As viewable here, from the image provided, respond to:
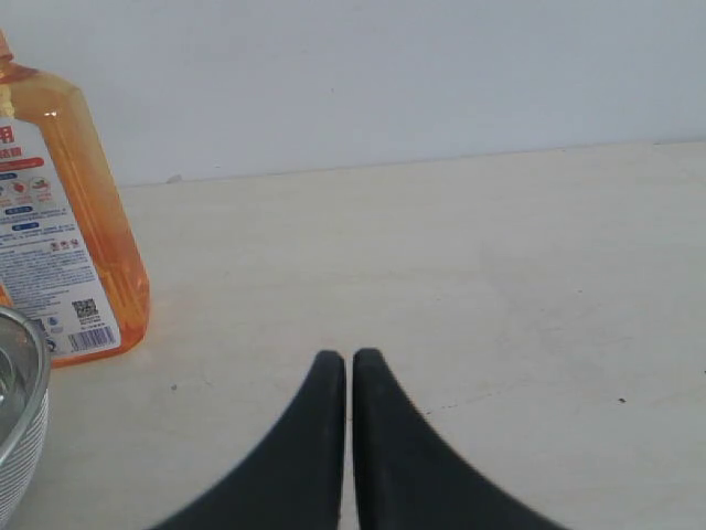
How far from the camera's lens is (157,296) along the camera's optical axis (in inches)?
18.99

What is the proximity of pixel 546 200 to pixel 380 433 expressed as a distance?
543 mm

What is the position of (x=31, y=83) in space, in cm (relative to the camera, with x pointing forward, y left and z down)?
(33.9, 19.8, -9.8)

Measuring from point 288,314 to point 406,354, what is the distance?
4.26 inches

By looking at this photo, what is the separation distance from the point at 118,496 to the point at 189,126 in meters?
0.448

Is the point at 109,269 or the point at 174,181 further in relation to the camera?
the point at 174,181

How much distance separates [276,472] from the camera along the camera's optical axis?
0.071 metres

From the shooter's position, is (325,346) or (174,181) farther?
(174,181)

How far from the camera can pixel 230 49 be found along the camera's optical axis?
1.990ft

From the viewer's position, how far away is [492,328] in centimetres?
41.3

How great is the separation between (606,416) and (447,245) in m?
0.218

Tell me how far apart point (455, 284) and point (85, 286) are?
28.7 centimetres

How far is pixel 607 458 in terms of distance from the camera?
31.3 centimetres

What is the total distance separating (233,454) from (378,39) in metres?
0.456

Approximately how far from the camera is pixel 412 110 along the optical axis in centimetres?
65.0

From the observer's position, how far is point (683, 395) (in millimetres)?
346

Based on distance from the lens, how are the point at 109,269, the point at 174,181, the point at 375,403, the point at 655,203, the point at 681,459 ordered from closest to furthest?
1. the point at 375,403
2. the point at 681,459
3. the point at 109,269
4. the point at 655,203
5. the point at 174,181

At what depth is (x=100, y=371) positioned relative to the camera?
40.7 centimetres

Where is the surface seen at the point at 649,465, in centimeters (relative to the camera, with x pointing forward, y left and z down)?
(30.7, -16.7, 12.5)

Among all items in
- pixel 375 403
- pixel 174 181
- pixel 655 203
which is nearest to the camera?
pixel 375 403

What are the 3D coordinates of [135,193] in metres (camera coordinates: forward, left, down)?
(0.677, 0.268, -0.060)

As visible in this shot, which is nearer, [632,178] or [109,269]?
[109,269]

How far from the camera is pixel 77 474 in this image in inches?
13.00
